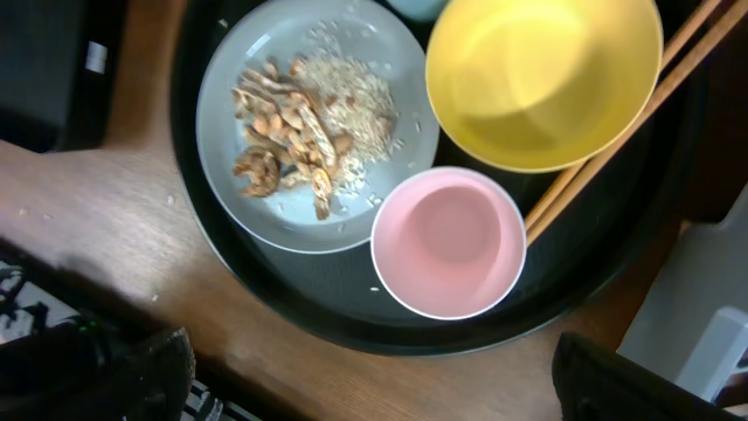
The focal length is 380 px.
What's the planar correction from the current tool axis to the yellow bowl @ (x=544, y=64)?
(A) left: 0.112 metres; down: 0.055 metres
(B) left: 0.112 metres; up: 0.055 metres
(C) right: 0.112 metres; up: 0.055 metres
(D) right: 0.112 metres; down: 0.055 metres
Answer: C
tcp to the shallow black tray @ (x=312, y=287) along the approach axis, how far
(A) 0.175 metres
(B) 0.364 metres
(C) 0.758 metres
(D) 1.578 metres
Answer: A
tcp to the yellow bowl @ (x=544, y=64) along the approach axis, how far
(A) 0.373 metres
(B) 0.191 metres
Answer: B
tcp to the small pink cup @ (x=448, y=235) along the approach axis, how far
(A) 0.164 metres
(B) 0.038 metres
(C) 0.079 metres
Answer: A
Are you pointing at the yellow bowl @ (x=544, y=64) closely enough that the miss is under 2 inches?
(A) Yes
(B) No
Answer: B
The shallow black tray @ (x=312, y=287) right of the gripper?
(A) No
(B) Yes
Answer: A
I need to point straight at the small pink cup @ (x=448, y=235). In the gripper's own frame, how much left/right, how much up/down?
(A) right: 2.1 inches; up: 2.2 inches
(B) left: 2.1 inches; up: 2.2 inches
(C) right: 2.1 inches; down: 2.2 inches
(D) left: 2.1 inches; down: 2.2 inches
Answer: C
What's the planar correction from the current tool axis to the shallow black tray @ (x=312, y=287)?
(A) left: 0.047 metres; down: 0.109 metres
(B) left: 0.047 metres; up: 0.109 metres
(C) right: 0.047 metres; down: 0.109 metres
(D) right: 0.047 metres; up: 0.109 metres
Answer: A
